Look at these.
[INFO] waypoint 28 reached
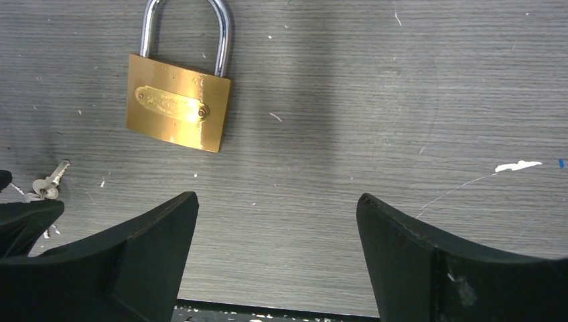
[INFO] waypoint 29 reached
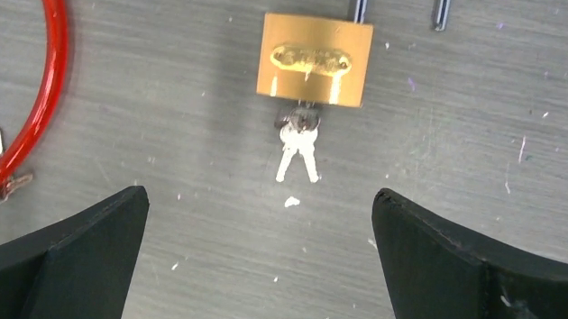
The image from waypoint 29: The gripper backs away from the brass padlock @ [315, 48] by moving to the left.
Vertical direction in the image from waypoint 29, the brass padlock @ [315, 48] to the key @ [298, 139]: down.
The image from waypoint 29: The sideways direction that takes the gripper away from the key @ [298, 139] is left.
